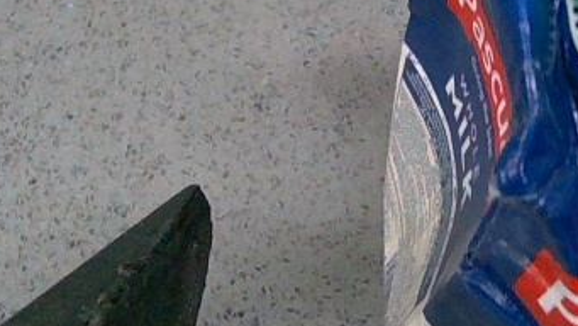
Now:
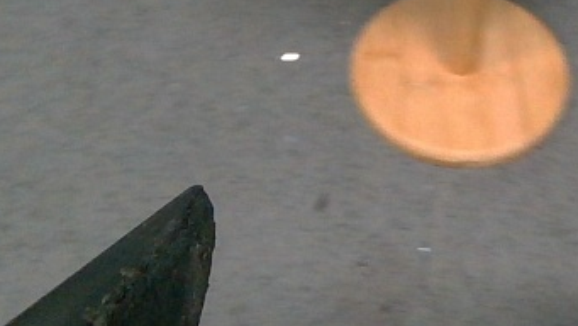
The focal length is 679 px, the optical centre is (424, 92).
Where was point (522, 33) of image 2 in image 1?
out of view
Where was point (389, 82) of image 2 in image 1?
out of view
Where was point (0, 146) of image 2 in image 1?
out of view
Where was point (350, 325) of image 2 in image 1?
[339, 14]
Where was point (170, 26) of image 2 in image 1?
out of view
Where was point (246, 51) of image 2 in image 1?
out of view
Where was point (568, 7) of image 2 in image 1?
out of view
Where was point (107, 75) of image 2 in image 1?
out of view
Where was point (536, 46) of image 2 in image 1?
out of view
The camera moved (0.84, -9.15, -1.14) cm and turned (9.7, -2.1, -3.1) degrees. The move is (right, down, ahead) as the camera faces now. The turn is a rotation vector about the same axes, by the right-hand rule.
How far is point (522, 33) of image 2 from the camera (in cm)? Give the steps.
Match in image 1: out of view, so can't triangulate
Estimated depth ≈ 41.9 cm
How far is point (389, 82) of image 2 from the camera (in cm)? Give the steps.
Match in image 1: out of view, so can't triangulate
Estimated depth ≈ 38.9 cm
